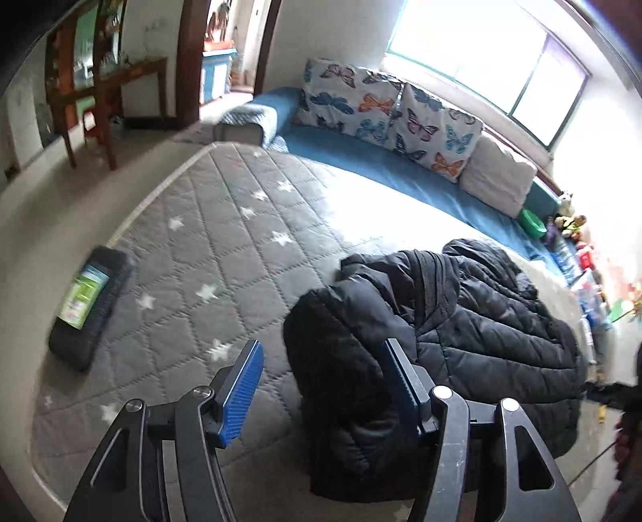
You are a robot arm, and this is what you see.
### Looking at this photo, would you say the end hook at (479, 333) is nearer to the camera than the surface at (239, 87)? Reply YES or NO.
not in the image

